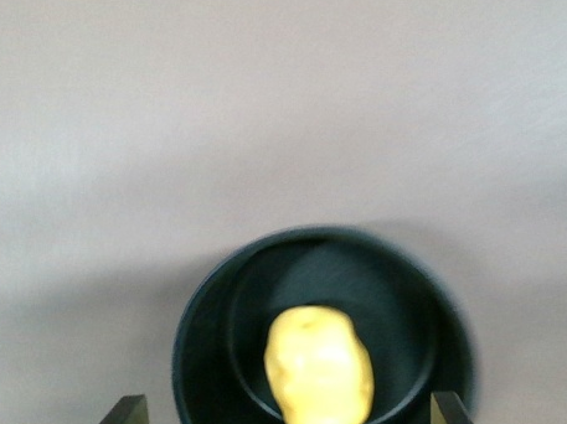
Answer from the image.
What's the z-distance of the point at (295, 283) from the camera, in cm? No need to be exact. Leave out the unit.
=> 34
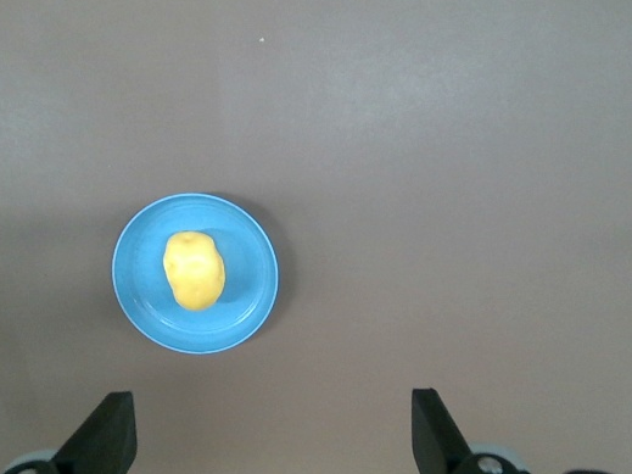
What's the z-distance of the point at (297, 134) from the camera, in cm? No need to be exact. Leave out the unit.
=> 54
